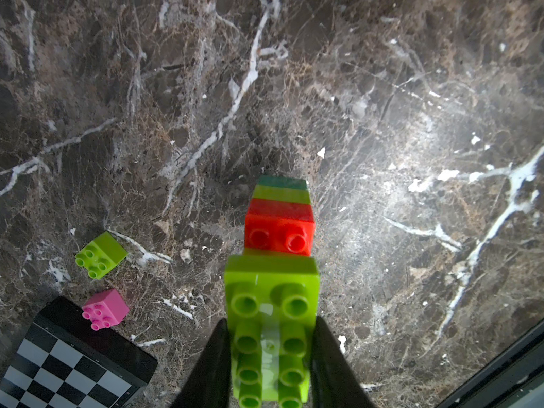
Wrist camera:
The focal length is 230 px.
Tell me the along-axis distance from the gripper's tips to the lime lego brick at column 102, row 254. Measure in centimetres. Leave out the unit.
11.2

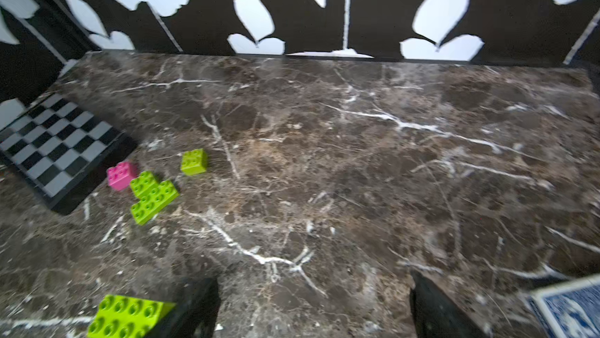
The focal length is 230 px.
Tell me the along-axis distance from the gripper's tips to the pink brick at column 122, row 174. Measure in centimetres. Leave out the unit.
25.2

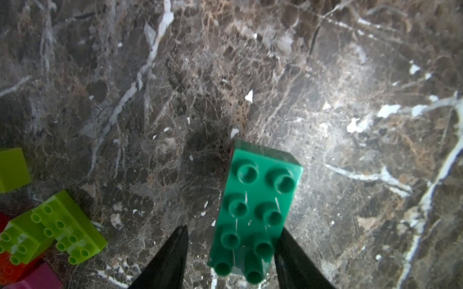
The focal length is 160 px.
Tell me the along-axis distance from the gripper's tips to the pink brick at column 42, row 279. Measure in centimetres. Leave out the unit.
2.5

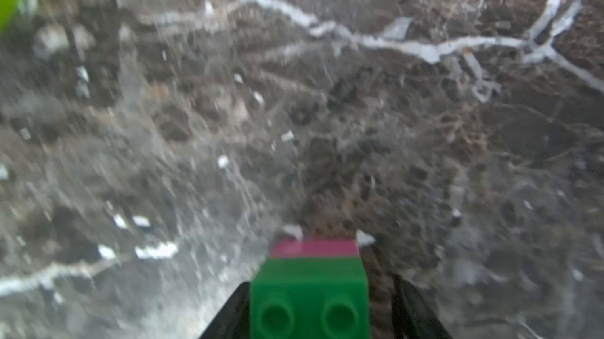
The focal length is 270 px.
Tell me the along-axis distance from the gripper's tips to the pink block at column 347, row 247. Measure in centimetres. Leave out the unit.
1.1

